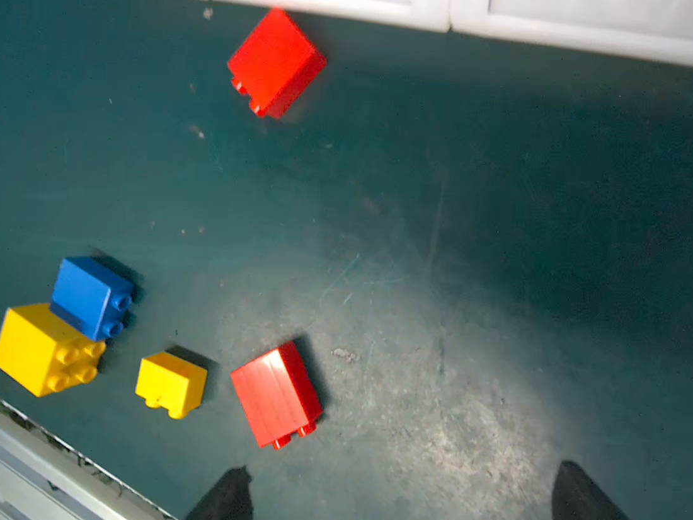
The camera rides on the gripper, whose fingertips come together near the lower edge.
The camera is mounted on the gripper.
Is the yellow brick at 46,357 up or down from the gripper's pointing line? Move down.
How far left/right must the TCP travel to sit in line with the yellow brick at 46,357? Should be 18.2 cm to the left.
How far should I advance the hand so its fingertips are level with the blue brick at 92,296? Roughly 14.3 cm.
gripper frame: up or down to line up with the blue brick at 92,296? The gripper should go down.
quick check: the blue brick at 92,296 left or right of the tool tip Left.
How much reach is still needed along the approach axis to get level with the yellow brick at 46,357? 12.0 cm ahead.
